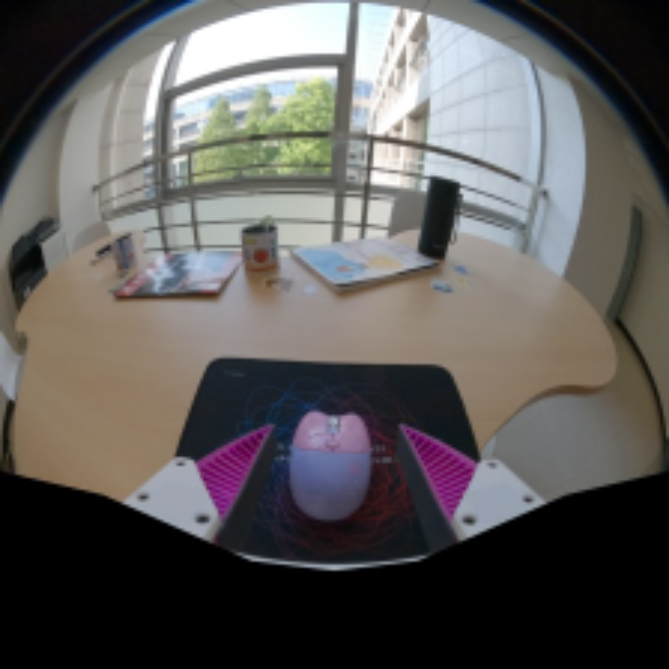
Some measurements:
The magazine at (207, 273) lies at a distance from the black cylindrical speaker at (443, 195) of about 55.2 centimetres.
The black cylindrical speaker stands 18.8 centimetres high.
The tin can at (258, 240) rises 8.4 centimetres from the table.
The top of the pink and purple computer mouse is 4.1 centimetres above the table.
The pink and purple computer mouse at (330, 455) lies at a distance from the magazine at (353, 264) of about 40.5 centimetres.
